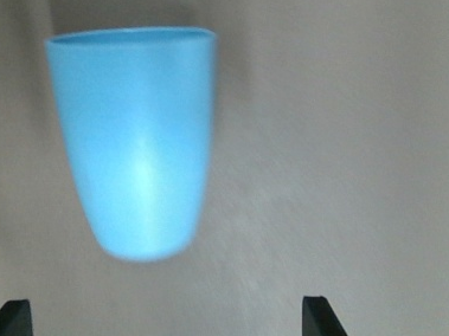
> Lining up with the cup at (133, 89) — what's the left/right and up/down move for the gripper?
1.4 cm to the left, then 7.7 cm up
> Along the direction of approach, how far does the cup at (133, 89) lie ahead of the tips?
2.4 cm
